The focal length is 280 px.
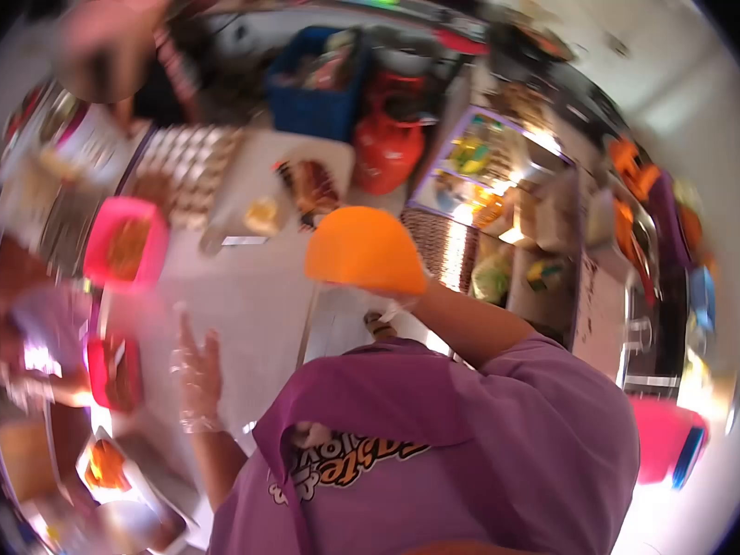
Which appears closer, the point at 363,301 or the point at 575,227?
the point at 575,227

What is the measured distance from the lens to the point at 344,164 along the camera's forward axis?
2.140 ft

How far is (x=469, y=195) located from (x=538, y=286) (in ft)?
1.803

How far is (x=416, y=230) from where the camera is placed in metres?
1.445

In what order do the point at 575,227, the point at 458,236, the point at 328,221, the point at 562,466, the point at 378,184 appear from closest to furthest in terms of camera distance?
the point at 562,466 < the point at 328,221 < the point at 575,227 < the point at 378,184 < the point at 458,236

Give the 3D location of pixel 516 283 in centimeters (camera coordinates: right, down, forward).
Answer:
(56.8, 2.2, 99.7)

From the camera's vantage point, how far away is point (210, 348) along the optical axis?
0.305 metres

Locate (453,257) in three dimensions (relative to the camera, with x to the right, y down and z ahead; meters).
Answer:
(0.427, -0.101, 1.413)

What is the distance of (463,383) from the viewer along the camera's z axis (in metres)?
0.221

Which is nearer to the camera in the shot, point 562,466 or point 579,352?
point 562,466

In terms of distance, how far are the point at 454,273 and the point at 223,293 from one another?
44.57 inches

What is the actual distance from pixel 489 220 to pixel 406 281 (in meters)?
1.165

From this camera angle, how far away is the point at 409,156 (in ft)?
3.516

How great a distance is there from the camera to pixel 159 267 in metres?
0.519

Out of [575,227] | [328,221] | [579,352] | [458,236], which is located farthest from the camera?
[458,236]

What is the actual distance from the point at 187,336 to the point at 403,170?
3.505 feet

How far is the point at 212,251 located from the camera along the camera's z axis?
56.3cm

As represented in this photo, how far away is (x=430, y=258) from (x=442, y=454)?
4.213 feet

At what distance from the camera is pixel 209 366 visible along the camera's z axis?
0.952 feet

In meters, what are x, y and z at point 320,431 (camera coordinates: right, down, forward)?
(-0.040, 0.127, 0.206)

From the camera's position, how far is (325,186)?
62.1 centimetres

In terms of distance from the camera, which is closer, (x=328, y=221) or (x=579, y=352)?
(x=328, y=221)

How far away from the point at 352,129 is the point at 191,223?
76.7cm
